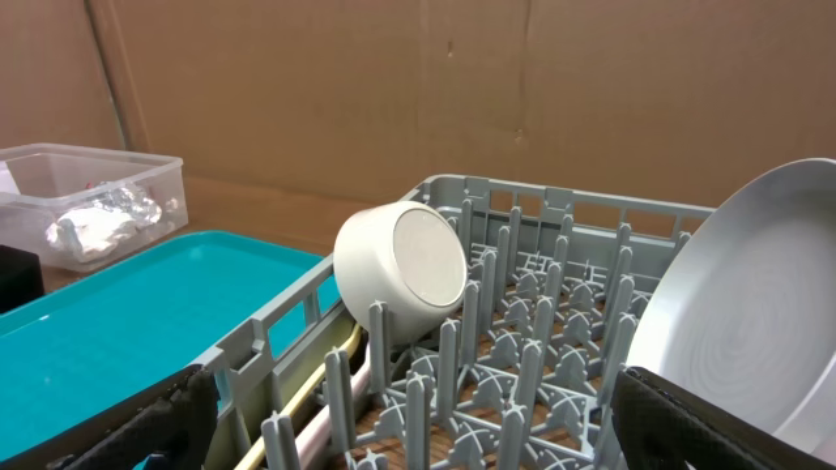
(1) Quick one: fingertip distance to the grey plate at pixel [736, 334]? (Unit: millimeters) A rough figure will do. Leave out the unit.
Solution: 228
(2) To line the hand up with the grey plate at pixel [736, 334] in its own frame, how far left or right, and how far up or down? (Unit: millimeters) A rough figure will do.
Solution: 178 to the right, 78 down
